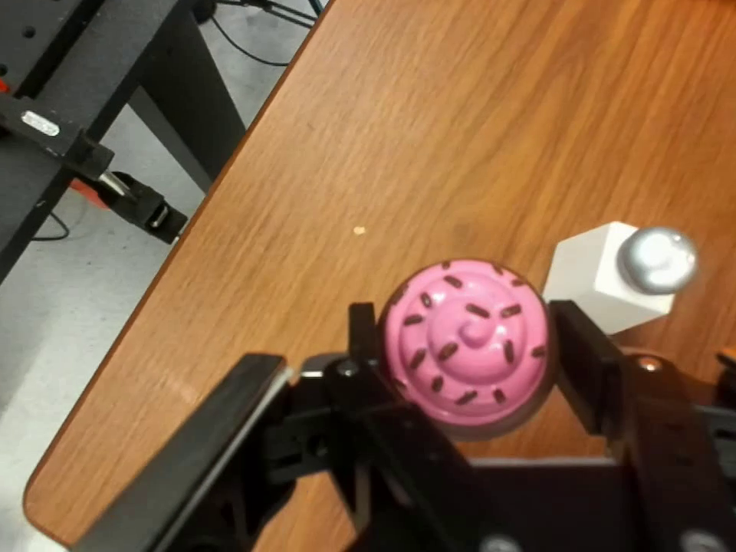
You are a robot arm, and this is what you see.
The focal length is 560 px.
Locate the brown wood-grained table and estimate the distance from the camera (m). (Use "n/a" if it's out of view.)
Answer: (459, 145), 0.281 meters
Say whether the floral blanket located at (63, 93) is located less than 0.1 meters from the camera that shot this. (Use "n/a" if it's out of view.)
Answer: n/a
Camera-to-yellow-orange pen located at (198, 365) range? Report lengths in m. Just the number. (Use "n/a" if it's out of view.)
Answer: n/a
